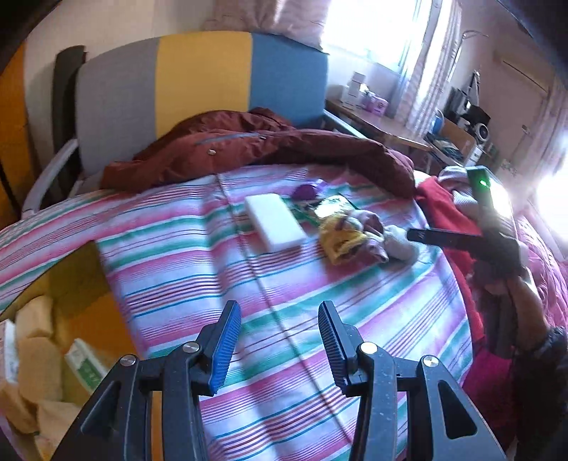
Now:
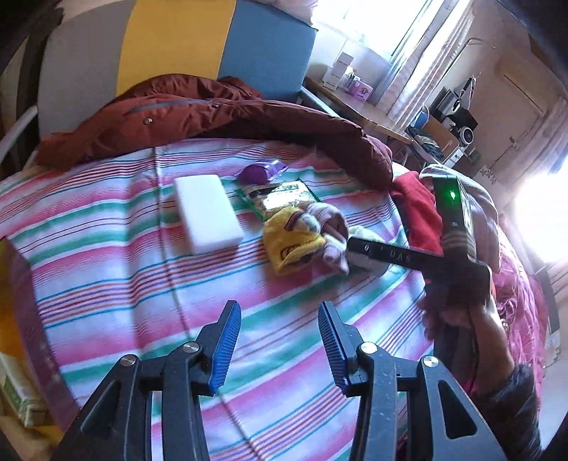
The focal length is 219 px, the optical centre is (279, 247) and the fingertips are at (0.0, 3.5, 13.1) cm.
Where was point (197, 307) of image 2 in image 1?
[277, 290]
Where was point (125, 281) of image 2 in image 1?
[213, 276]
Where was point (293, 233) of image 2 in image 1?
[342, 232]
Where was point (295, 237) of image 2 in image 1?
[344, 234]
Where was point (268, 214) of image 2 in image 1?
[321, 220]
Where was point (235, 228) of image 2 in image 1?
[299, 231]
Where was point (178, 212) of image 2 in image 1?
[252, 223]
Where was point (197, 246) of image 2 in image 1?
[273, 246]
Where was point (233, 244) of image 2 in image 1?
[298, 243]
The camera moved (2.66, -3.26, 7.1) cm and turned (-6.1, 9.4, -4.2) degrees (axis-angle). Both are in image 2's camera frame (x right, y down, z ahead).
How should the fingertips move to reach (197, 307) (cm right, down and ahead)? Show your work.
Match in image 1: (277, 290)
Lens distortion: too large to triangulate
Depth ≈ 18.1 cm
Right of the camera ≈ -7.3 cm
Down from the camera ≈ 5.4 cm
Offset = (right, down, depth) − fingertips = (-7.3, 5.4, 18.1) − (0.0, 3.5, 13.1) = (-7.3, 1.9, 5.0) cm
If I closed now, would that point be between the fingertips? no
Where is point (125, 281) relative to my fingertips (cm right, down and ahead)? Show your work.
Match in image 1: (213, 276)
Lens distortion: too large to triangulate
Depth ≈ 17.3 cm
Right of the camera ≈ -15.0 cm
Down from the camera ≈ 3.3 cm
Offset = (right, down, depth) − fingertips = (-15.0, 3.3, 17.3) − (0.0, 3.5, 13.1) = (-15.0, -0.2, 4.2) cm
If I closed now, would that point be between the fingertips? no
